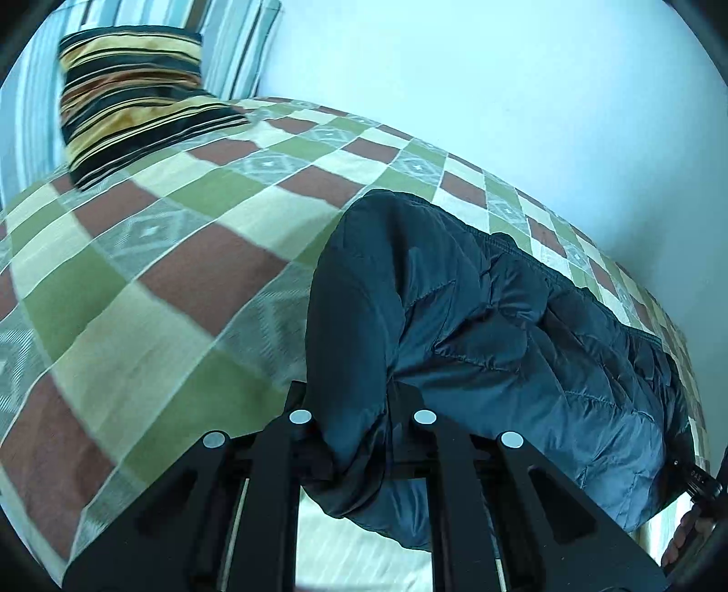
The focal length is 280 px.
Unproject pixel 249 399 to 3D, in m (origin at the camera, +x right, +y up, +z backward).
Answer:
(-0.072, -0.065, -0.156)

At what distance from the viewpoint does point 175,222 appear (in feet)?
0.790

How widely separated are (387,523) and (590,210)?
0.906m

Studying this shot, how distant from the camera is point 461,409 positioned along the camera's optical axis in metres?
0.135

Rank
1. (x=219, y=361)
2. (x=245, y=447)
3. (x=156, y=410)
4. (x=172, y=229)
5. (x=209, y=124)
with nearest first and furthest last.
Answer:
1. (x=245, y=447)
2. (x=156, y=410)
3. (x=219, y=361)
4. (x=172, y=229)
5. (x=209, y=124)

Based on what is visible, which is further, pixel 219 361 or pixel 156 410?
pixel 219 361

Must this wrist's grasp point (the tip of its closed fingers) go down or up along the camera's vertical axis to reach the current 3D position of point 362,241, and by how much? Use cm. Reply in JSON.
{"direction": "up", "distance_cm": 6.4}

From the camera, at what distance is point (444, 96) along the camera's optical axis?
1.984ft

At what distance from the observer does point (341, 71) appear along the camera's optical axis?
2.129 feet

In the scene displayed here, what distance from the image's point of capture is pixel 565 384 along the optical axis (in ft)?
0.515

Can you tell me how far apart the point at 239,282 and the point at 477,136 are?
2.390 ft

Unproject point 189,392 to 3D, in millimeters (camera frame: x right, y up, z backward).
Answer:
(-109, -61, -143)

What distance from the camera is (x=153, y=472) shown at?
9.9 centimetres

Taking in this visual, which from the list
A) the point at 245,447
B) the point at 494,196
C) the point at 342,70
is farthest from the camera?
the point at 342,70

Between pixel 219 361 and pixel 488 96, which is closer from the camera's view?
pixel 219 361

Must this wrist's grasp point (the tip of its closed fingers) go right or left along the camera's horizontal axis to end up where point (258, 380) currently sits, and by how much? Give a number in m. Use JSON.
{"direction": "left", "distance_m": 0.068}

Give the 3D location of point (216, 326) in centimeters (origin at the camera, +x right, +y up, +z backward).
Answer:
(-10.7, -2.2, -18.2)

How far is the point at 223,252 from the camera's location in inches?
9.13

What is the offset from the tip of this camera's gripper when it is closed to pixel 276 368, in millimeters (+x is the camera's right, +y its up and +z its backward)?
(-58, -14, -46)

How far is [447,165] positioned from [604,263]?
1.639ft

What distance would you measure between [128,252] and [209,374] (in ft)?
0.526

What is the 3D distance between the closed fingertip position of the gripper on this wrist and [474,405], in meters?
0.066

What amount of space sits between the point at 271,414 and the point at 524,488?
0.146m

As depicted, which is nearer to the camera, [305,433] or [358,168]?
[305,433]

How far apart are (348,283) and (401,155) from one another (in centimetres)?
50.9

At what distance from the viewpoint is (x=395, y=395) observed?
86mm

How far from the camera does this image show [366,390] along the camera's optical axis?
0.089 metres
